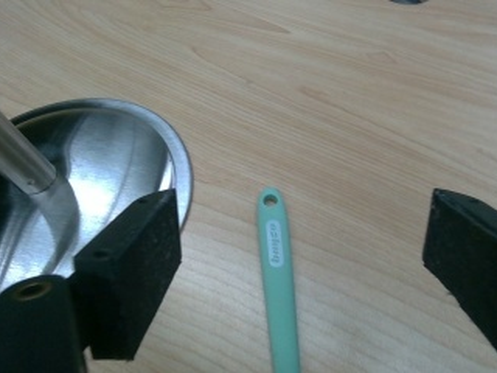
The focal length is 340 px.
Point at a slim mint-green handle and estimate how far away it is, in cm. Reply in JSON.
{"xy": [278, 272], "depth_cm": 15.6}
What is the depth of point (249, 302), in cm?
15.6
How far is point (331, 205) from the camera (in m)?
0.18
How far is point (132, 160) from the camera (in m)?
0.20
